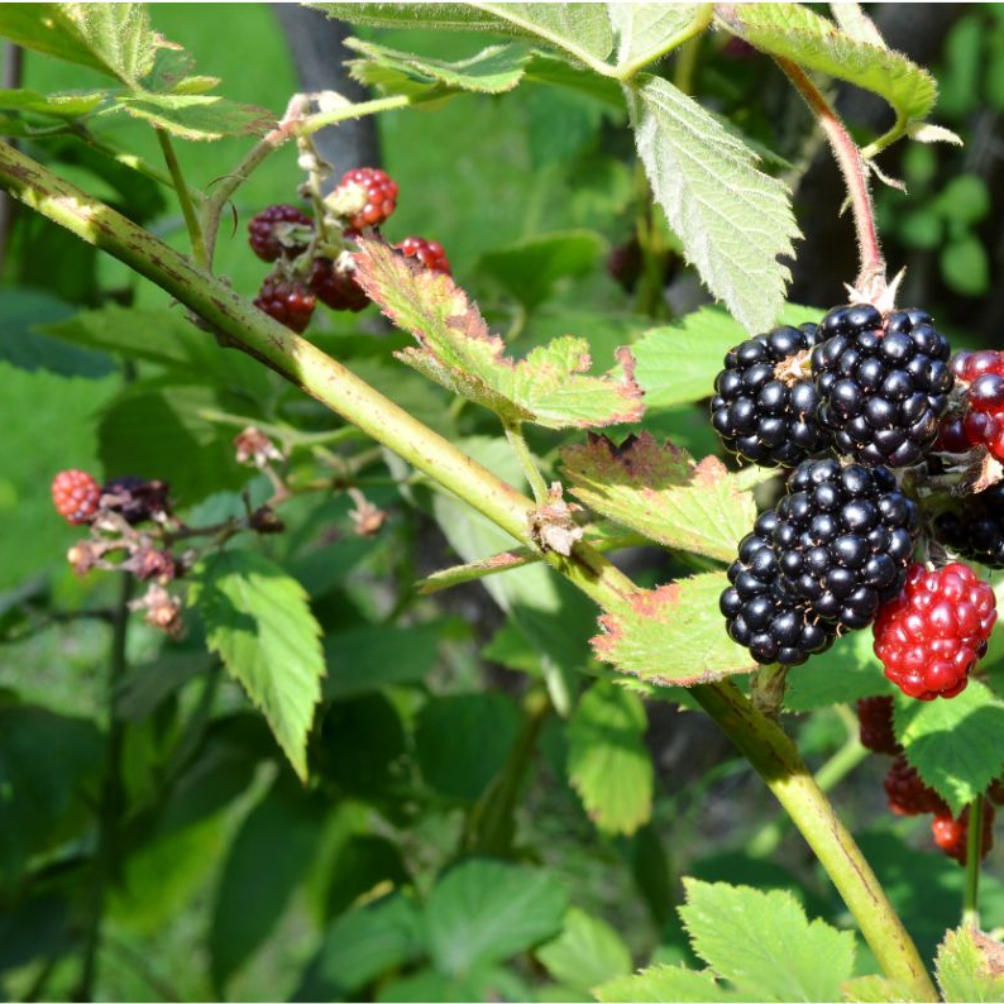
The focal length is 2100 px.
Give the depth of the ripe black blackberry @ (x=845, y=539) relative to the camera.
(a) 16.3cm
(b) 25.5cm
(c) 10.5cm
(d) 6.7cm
b
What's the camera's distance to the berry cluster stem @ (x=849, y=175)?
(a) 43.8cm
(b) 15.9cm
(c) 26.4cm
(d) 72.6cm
c
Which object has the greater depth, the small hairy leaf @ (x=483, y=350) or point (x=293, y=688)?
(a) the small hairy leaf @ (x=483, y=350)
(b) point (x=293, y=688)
b
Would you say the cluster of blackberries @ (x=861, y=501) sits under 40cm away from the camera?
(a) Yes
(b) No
a
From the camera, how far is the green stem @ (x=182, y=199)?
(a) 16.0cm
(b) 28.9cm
b
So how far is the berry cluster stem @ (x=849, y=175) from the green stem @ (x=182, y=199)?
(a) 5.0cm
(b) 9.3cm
b
